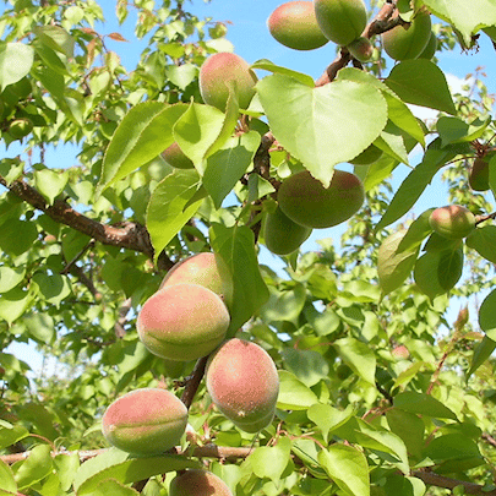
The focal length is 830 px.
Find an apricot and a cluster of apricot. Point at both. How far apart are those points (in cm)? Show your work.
Apricot: pixel (183, 322), depth ≈ 37.6 cm
Cluster of apricot: pixel (227, 385), depth ≈ 38.0 cm
Difference across the image ≈ 3.5 cm
Depth difference = 38.0 − 37.6 = 0.4 cm
Straight-line distance = √(difference across the image² + depth difference²) = √(3.5² + 0.4²) = 3.5 cm
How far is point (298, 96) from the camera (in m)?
0.321
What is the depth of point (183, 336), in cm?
37.9
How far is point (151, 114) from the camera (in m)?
0.341
